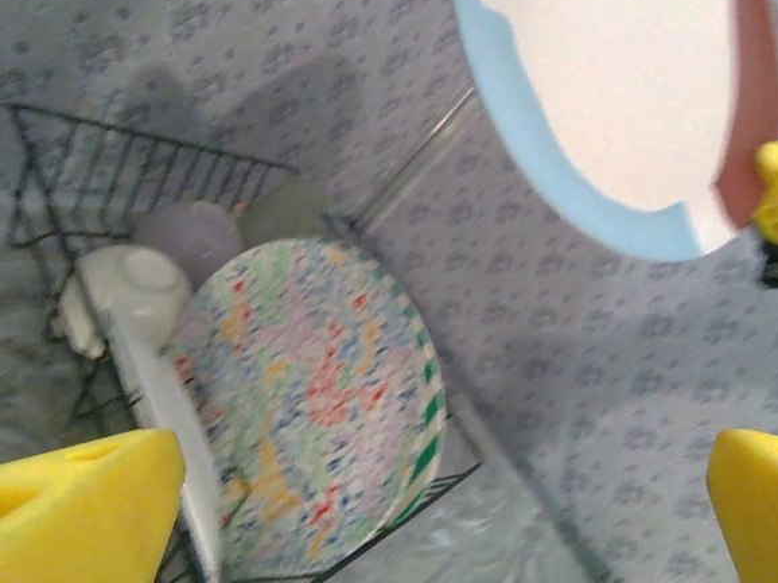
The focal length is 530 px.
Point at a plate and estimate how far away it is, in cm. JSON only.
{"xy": [300, 357], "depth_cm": 42.0}
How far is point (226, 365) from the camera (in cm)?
44.5
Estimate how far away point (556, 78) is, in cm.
25.4
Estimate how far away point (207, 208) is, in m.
0.570
